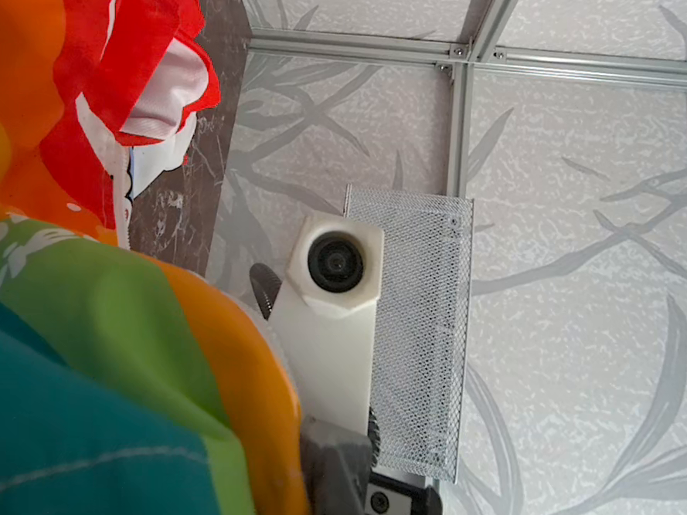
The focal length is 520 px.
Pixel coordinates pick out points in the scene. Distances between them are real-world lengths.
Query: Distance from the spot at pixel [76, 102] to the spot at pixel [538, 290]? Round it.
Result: 75 cm
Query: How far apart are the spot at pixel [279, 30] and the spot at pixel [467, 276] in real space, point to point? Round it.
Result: 51 cm
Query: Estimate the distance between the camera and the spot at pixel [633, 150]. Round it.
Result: 89 cm
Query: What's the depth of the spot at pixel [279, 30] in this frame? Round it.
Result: 89 cm
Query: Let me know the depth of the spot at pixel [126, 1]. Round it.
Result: 32 cm
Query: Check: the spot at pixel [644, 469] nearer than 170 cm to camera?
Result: yes
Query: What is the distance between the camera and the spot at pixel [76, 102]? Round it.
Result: 27 cm
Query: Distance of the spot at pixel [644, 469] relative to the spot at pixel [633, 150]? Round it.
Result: 44 cm
